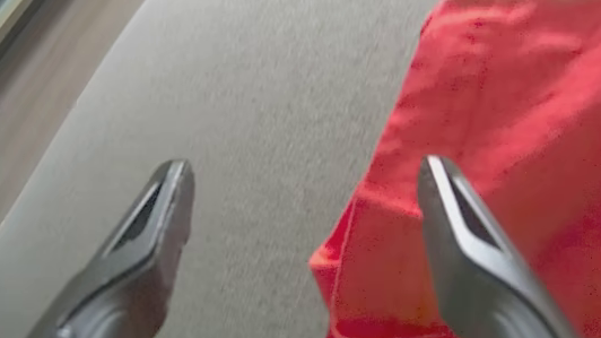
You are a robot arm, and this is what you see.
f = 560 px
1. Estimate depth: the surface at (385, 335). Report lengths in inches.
5.2 inches
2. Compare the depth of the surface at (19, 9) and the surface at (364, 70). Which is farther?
the surface at (19, 9)
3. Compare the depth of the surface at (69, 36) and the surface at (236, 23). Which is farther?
the surface at (69, 36)
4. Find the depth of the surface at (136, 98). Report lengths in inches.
15.4 inches
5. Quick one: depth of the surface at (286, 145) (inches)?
10.1 inches
